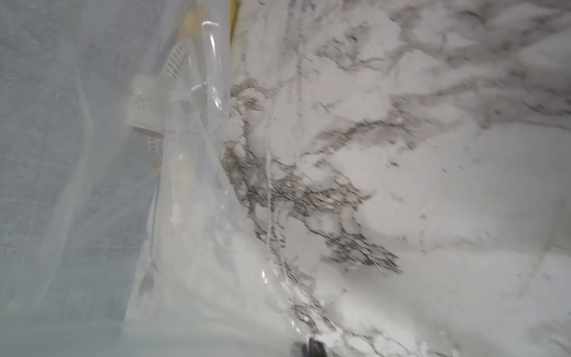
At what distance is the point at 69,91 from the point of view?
0.536 m

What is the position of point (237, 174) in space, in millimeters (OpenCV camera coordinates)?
(-60, -4, 373)

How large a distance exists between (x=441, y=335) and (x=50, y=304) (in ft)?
1.862

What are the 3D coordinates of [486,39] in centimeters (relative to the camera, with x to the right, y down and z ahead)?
(13.1, -8.4, 18.0)

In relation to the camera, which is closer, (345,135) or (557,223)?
(557,223)

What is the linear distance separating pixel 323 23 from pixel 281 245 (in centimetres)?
21.7

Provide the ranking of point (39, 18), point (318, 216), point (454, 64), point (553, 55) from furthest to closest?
point (39, 18) → point (318, 216) → point (454, 64) → point (553, 55)

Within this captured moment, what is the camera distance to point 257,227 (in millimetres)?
324

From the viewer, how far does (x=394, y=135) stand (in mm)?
216

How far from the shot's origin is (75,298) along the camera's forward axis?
1.532 feet

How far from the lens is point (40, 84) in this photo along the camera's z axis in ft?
1.695

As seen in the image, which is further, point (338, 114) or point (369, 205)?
point (338, 114)

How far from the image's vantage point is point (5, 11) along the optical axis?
0.476 m

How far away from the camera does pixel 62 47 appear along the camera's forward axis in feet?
1.700

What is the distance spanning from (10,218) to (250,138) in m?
0.477

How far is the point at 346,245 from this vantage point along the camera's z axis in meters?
0.232

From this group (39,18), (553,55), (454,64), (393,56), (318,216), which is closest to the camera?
(553,55)

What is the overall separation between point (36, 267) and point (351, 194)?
0.577 meters

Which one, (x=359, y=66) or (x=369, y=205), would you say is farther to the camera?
(x=359, y=66)

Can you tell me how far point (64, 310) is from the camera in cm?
46.4

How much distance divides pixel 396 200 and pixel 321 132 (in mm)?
101

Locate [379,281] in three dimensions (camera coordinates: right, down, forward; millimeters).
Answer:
(71, 72, 204)

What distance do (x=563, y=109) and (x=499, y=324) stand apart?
115 millimetres
